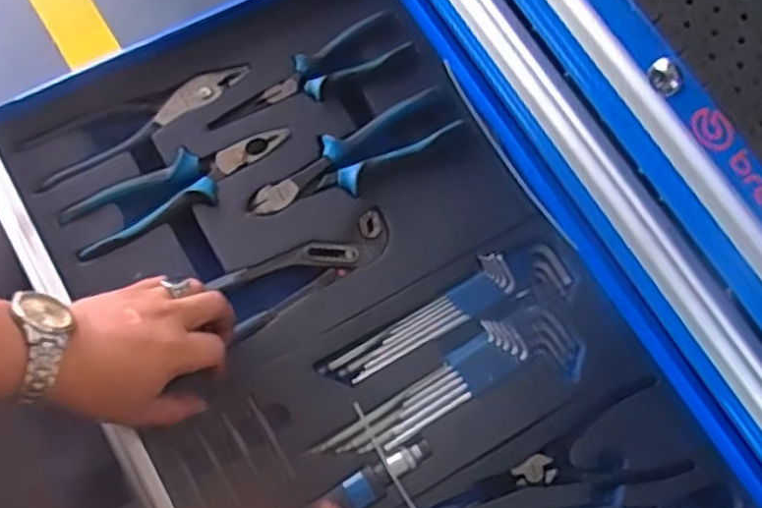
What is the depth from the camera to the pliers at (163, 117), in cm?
62.8
